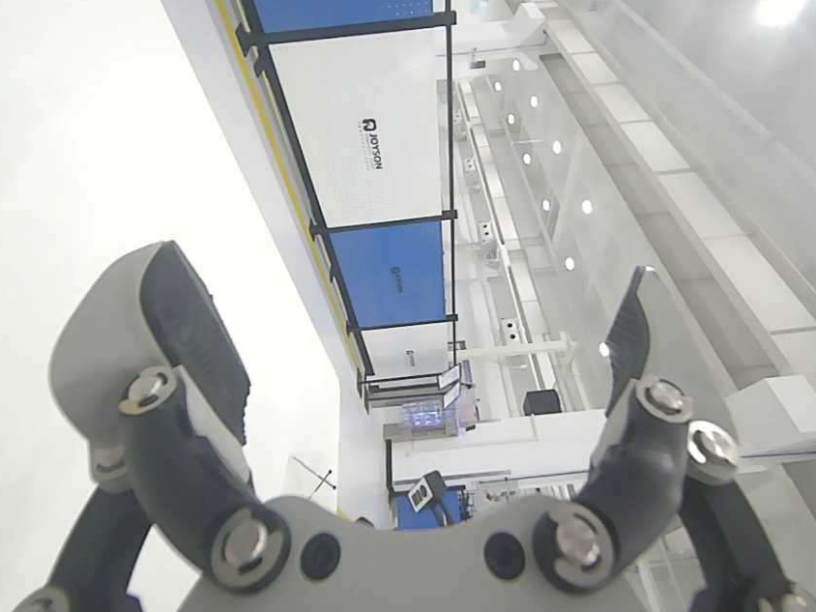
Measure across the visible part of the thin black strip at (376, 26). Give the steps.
Actual size ≈ 106.0 cm
Endpoints: (249, 41), (456, 17)
Apparent size = sqrt((456 - 249)^2 + (41 - 17)^2) = 208 px
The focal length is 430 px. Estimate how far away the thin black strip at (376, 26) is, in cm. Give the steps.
Depth = focal length * actual size / apparent size = 430 * 106.0 / 208 = 219.1 cm
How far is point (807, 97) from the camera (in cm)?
372.1
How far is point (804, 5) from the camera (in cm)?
363.6
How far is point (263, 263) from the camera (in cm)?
59.1
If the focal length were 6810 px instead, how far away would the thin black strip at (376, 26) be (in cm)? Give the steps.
Depth = focal length * actual size / apparent size = 6810 * 106.0 / 208 = 3470.5 cm
